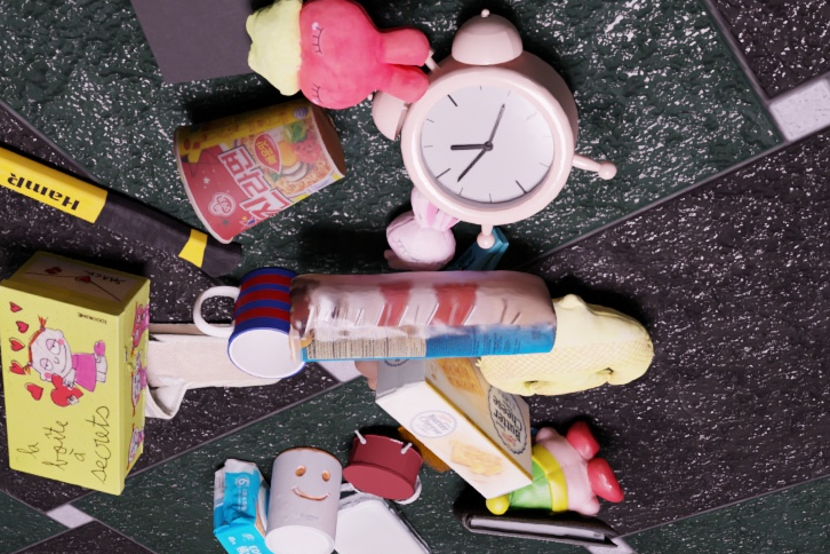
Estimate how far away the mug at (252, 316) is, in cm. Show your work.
Opposite edges: (193, 321), (290, 321)
Actual size ≈ 9.1 cm
Size in pixels = 290 - 193 = 97 px
Focal length ≈ 1050 px
Depth = focal length · actual size / size in pixels = 1050 · 9.1 / 97 = 98.5 cm
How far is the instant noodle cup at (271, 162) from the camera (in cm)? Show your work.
Opposite edges: (184, 189), (339, 138)
Actual size ≈ 12.9 cm
Size in pixels = √((339 - 184)² + (189 - 138)²) = 163 px
Depth = focal length · actual size / size in pixels = 1050 · 12.9 / 163 = 83.1 cm
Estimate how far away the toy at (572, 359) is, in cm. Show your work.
Opposite edges: (477, 364), (650, 336)
Actual size ≈ 16.9 cm
Size in pixels = √((650 - 477)² + (364 - 336)²) = 175 px
Depth = focal length · actual size / size in pixels = 1050 · 16.9 / 175 = 101.4 cm
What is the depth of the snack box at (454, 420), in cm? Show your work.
Opposite edges: (383, 360), (528, 484)
Actual size ≈ 19.1 cm
Size in pixels = √((528 - 383)² + (484 - 360)²) = 191 px
Depth = focal length · actual size / size in pixels = 1050 · 19.1 / 191 = 105.0 cm
